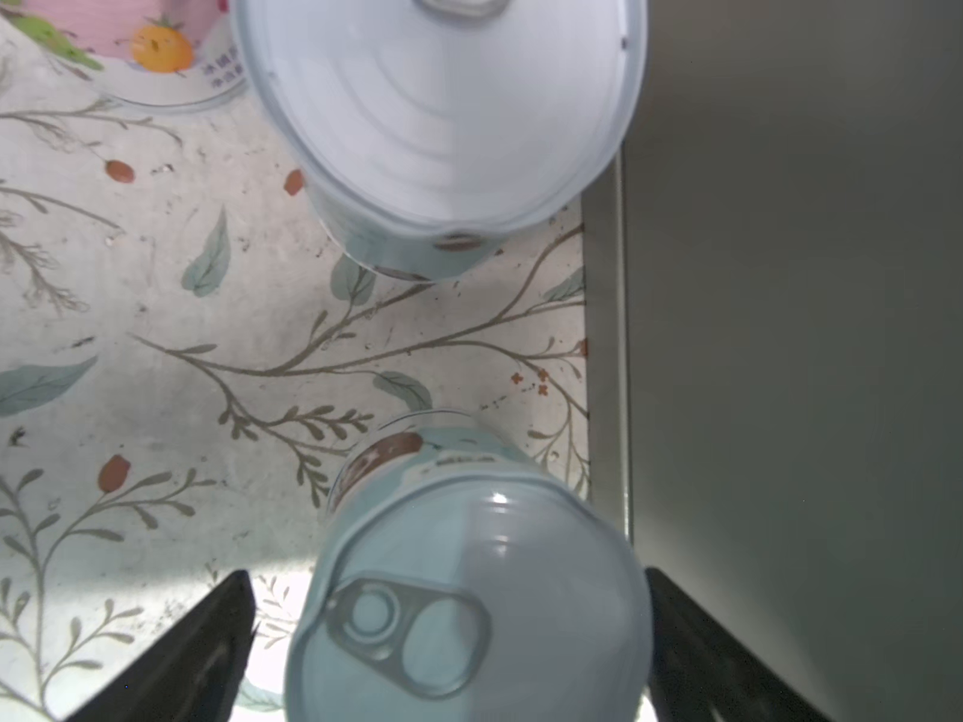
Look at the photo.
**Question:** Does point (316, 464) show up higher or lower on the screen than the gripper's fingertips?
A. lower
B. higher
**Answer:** B

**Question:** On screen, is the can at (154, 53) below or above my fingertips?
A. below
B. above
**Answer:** B

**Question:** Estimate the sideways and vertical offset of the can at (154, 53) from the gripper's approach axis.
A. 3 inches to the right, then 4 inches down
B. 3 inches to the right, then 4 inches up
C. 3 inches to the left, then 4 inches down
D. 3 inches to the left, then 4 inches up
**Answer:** D

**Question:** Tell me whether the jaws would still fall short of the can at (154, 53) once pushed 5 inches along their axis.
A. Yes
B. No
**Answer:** B

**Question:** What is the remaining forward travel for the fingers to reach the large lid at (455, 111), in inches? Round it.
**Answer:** 1 inch.

